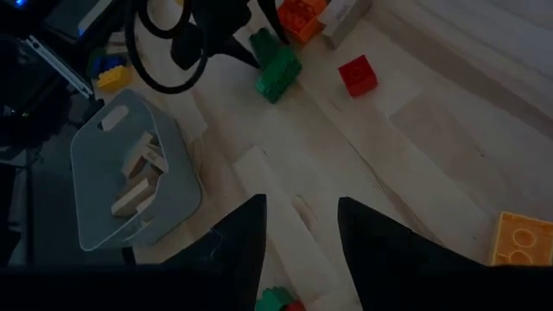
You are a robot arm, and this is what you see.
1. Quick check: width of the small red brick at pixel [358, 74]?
3.1 cm
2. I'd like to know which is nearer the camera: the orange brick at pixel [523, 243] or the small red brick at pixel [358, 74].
The orange brick
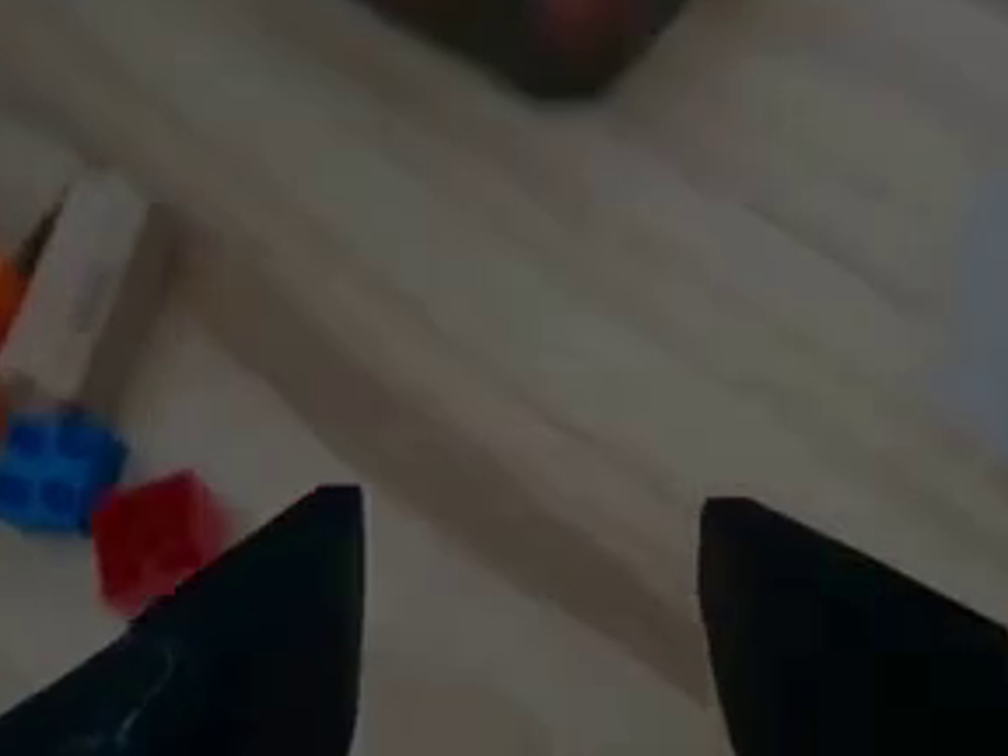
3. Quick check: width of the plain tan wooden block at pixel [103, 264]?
4.3 cm
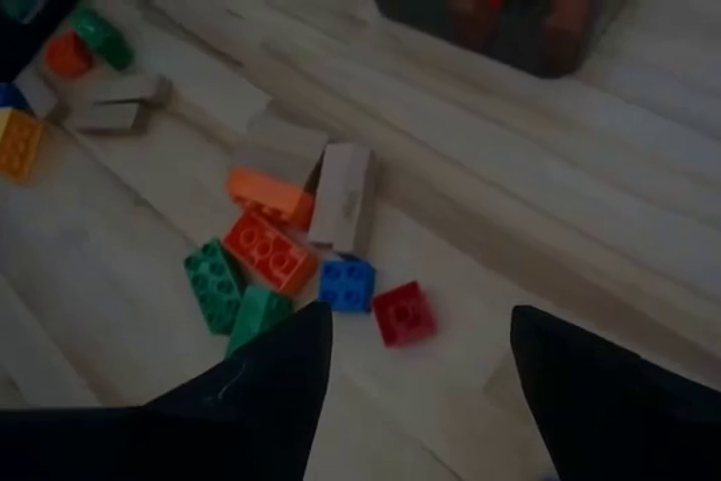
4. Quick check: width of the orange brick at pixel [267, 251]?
3.2 cm
